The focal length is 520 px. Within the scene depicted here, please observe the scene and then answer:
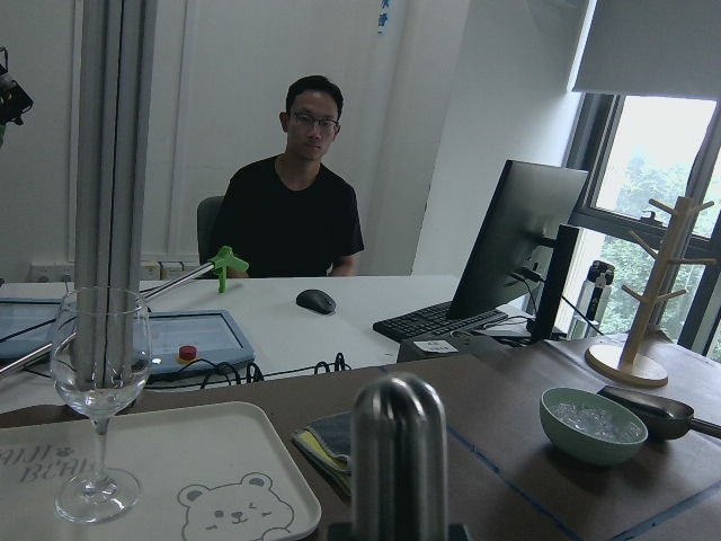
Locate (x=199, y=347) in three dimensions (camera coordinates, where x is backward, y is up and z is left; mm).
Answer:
(-962, -136, 296)

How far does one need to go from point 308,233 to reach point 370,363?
0.786 meters

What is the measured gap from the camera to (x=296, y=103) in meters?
1.622

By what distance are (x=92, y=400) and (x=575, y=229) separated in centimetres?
96.8

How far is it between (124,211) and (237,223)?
3.868 ft

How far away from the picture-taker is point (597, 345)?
108.9cm

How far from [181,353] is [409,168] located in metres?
1.791

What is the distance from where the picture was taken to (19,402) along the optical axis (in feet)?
2.473

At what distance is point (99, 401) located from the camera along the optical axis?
16.70 inches

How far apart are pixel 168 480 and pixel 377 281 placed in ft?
3.808

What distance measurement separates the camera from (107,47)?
0.492 meters

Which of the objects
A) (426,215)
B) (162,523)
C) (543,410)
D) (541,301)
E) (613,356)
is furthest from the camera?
(426,215)

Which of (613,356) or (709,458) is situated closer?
(709,458)

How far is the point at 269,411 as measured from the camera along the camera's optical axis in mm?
669

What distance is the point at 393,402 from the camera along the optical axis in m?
0.105

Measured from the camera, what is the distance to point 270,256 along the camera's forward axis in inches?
68.43

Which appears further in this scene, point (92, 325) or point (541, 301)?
point (541, 301)

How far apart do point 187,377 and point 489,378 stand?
19.93 inches

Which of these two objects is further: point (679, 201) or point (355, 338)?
point (355, 338)

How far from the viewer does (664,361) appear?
3.630 feet

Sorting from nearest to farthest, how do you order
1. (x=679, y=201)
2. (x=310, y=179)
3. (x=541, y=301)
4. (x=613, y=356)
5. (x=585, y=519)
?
(x=585, y=519)
(x=679, y=201)
(x=613, y=356)
(x=541, y=301)
(x=310, y=179)

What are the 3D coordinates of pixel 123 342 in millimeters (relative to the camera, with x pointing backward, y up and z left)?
(-422, -55, 191)

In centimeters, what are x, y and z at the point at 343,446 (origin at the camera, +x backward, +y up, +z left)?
(-60.0, -19.8, 2.1)
